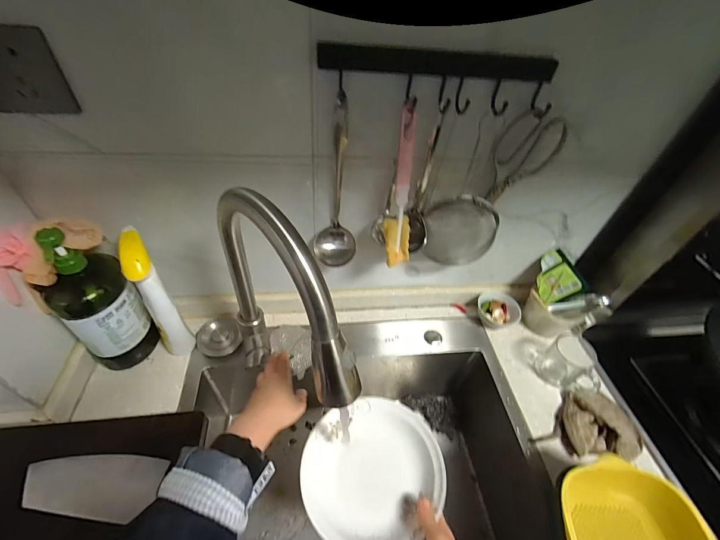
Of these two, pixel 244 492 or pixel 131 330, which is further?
pixel 131 330

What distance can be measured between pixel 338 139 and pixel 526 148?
0.268m

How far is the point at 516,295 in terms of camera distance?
0.719 m

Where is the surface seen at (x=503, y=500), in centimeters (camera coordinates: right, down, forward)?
(25.7, 41.2, 59.5)

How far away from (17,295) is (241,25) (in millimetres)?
567

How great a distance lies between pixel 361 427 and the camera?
511 mm

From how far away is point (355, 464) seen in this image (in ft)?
1.620

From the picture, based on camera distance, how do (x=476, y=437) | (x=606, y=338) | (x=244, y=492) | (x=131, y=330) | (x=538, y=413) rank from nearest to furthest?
(x=244, y=492)
(x=131, y=330)
(x=538, y=413)
(x=476, y=437)
(x=606, y=338)

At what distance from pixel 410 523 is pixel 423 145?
0.496 metres

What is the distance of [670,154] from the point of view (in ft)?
1.757

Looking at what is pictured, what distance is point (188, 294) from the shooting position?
620 mm

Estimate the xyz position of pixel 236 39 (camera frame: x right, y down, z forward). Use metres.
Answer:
(-0.230, -0.430, 0.621)

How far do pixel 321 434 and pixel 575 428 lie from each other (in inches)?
16.70

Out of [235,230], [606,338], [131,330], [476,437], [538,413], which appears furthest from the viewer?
[606,338]

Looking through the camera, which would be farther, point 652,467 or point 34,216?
point 652,467

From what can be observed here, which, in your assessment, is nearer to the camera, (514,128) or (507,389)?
(514,128)

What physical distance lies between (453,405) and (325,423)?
395mm

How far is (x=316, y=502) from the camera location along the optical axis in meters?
0.428

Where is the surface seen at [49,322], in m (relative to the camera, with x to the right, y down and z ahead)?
(-0.455, 0.076, 0.487)

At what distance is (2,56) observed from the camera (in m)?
0.341

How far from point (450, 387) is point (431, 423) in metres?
0.092

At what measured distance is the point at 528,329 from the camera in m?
0.716

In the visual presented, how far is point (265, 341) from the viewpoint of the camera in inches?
22.70
